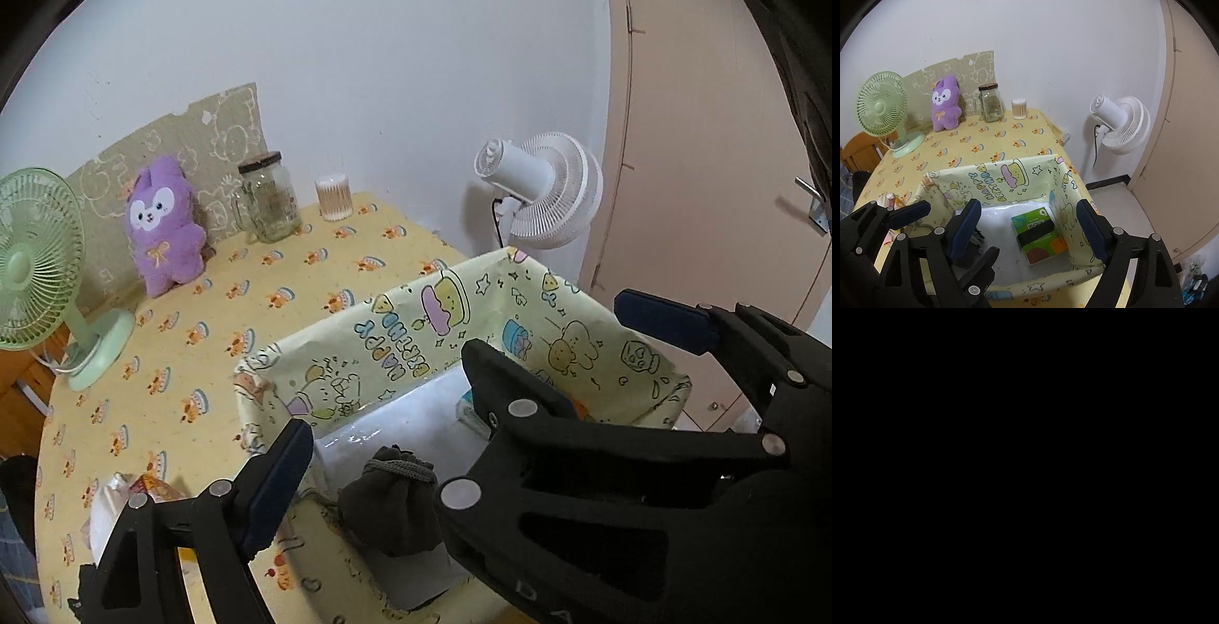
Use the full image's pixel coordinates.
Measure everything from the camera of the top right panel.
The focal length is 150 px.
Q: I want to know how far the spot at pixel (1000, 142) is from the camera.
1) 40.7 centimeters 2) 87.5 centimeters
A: 1)
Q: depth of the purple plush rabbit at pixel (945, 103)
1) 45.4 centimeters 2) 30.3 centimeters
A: 1)
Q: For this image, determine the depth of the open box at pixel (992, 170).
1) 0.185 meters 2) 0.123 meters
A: 1)
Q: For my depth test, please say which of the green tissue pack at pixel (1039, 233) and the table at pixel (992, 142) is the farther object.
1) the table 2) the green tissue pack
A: 1)
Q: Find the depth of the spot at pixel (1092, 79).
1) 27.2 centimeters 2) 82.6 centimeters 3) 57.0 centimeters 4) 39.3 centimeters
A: 3)
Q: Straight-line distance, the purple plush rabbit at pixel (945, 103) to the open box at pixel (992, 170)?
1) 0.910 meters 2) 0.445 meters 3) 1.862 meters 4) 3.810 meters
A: 2)
